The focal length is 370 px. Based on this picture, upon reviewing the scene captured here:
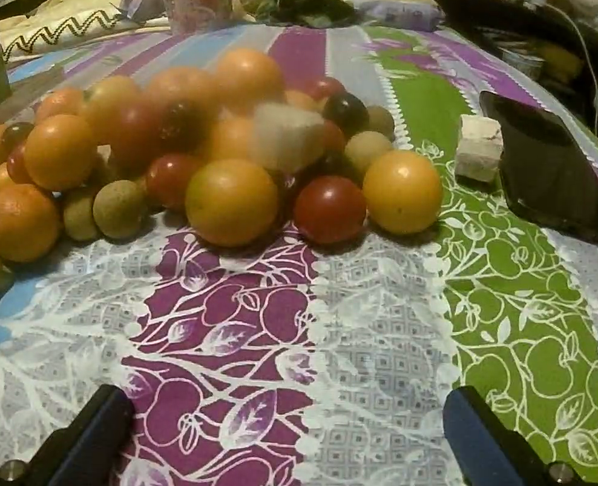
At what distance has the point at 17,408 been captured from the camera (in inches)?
3.29

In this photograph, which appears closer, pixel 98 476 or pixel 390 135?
pixel 98 476

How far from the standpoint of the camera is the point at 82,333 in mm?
114

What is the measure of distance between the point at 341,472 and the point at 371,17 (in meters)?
0.645

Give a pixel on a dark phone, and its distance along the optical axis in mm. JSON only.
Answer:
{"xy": [552, 173], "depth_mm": 180}

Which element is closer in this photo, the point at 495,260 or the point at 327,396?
the point at 327,396

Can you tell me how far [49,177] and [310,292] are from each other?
12.3 centimetres

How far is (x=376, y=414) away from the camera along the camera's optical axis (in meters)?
0.092

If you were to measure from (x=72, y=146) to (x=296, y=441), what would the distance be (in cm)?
14.5

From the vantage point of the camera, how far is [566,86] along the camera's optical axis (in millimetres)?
974

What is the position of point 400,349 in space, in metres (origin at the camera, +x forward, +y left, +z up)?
(0.108, -0.032, -0.032)

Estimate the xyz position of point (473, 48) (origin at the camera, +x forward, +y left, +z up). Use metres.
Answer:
(0.422, -0.240, 0.274)

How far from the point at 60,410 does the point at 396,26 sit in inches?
26.40

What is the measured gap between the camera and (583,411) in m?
0.082

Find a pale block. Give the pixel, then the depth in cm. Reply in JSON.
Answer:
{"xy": [480, 148], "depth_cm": 16.0}

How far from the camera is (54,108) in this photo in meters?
0.165

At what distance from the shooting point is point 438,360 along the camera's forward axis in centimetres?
10.4

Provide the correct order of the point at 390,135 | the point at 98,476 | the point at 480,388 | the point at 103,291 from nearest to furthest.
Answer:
the point at 98,476, the point at 480,388, the point at 103,291, the point at 390,135

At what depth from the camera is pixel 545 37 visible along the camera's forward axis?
0.922 m
